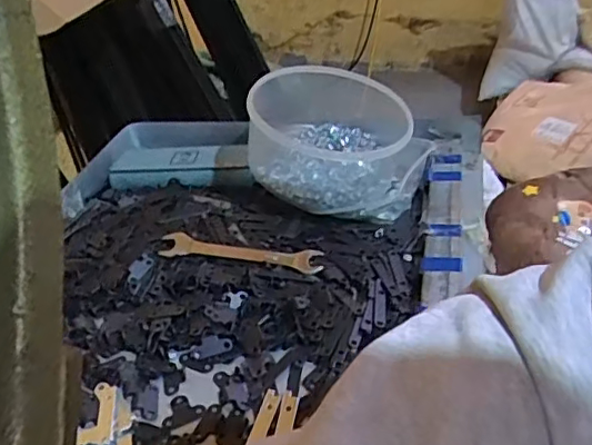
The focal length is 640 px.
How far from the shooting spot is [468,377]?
0.278 meters

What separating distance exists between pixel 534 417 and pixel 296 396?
7.29 inches

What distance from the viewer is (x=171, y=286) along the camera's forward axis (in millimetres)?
519

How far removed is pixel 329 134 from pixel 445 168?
12.2 centimetres

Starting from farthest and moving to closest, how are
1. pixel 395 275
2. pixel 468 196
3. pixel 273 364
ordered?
pixel 468 196 > pixel 395 275 > pixel 273 364

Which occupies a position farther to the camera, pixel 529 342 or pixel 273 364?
pixel 273 364

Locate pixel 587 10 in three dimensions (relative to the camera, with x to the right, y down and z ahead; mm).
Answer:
(945, -687, 2060)

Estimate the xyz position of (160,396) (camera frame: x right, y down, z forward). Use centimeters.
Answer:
(-9.3, 11.9, 43.8)

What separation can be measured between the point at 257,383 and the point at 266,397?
1.7 centimetres

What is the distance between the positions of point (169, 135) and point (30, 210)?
607mm

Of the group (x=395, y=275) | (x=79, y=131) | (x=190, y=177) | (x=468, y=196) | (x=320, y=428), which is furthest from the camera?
(x=79, y=131)

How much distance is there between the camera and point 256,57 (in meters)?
1.851

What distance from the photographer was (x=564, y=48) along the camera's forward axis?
2.111m

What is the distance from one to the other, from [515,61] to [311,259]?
1.890 metres

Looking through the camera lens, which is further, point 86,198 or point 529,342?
point 86,198

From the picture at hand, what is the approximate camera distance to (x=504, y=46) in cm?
216.6

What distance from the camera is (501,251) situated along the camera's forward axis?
3.337 ft

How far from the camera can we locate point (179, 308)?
49.9 cm

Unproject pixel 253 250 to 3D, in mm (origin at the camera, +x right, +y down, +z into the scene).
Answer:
(-36, 24, 545)

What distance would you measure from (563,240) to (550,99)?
1.159m

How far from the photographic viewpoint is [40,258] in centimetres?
14.8

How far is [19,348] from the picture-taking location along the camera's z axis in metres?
0.145

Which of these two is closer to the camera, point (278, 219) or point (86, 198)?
point (278, 219)
